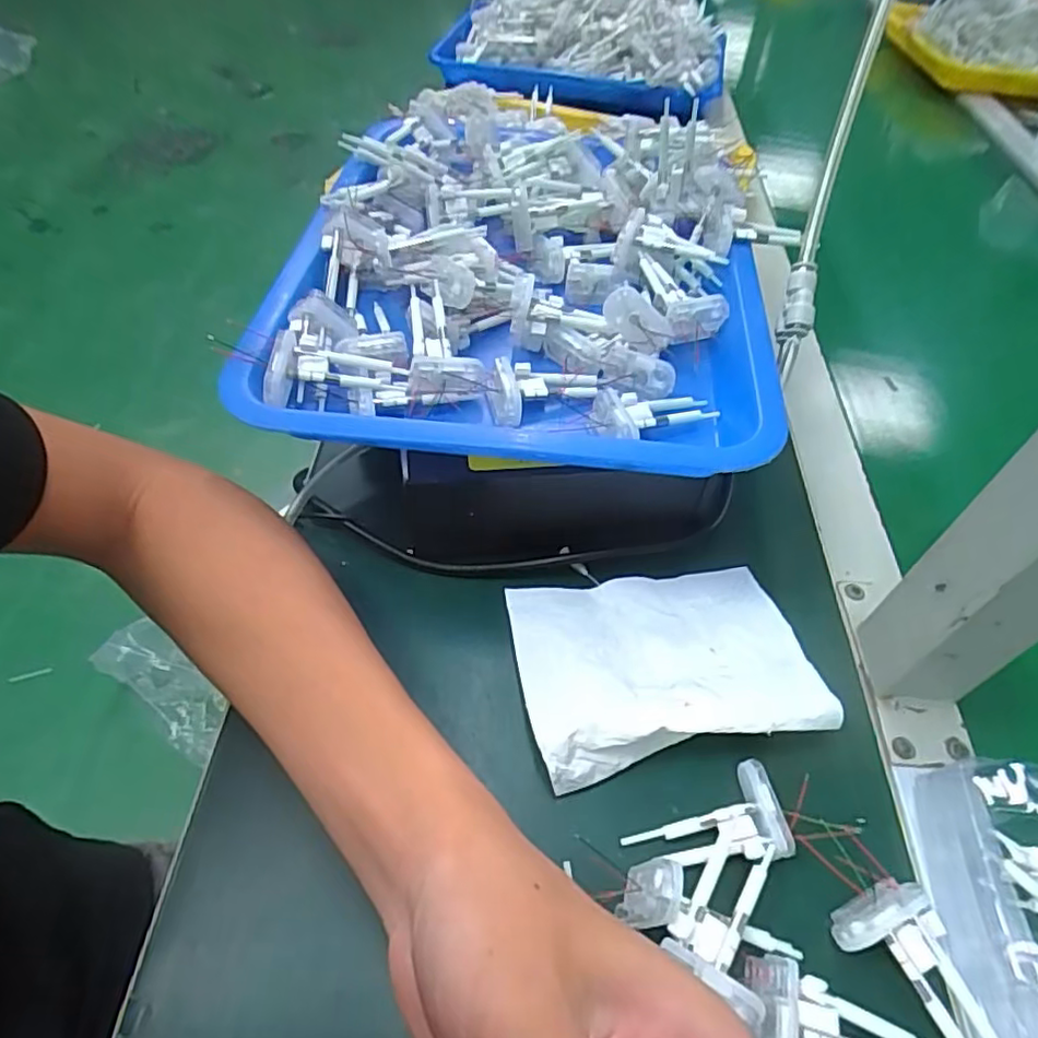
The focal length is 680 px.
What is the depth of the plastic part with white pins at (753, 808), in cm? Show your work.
Edge pixels: (620, 840), (794, 854)
Real size ≈ 7.1 cm
Apparent size = √((794 - 620)² + (854 - 840)²) = 175 px
Distance = focal length × real size / apparent size = 680 × 7.1 / 175 = 27.6 cm
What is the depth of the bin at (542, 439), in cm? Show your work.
Edge pixels: (221, 367), (788, 419)
Real size ≈ 34.0 cm
Apparent size = √((788 - 221)² + (419 - 367)²) = 569 px
Distance = focal length × real size / apparent size = 680 × 34.0 / 569 = 40.6 cm
